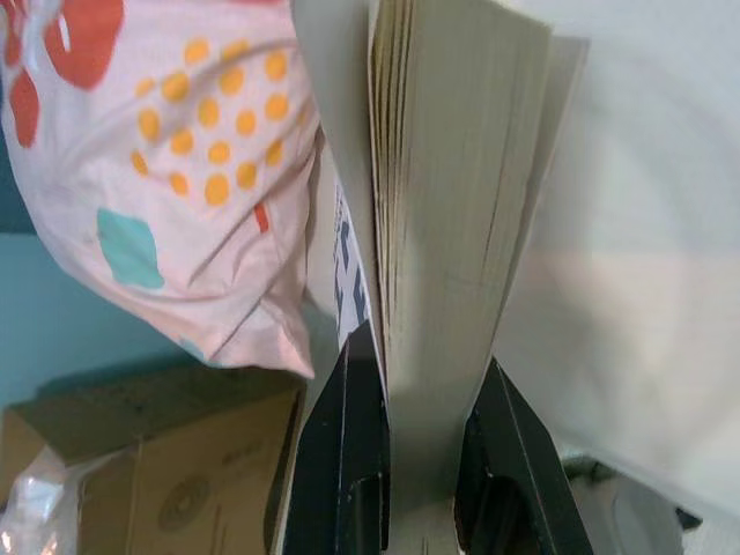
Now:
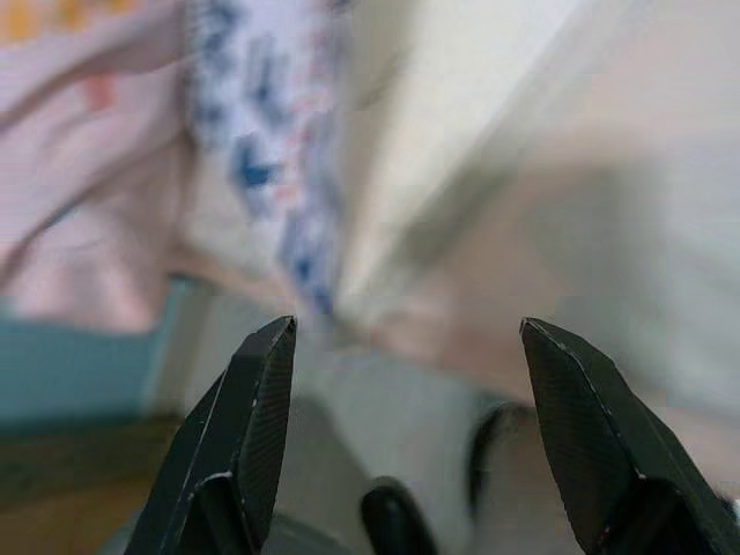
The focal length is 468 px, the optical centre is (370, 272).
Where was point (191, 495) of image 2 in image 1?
on the gripper
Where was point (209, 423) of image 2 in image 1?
on the gripper
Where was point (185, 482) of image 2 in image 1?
on the gripper
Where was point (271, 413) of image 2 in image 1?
on the gripper
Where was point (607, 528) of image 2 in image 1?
on the gripper
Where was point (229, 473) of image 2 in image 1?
on the gripper
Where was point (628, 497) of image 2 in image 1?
on the gripper
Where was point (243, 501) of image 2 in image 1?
on the gripper
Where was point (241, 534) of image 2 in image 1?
on the gripper
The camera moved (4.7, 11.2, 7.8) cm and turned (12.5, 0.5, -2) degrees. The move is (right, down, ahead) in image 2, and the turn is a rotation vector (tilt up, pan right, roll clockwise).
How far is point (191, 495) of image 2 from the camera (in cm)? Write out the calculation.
Match in image 1: it moves with the camera, so can't triangulate
Estimated depth ~ 6.4 cm
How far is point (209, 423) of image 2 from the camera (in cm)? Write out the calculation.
Match in image 1: it moves with the camera, so can't triangulate
Estimated depth ~ 7.5 cm
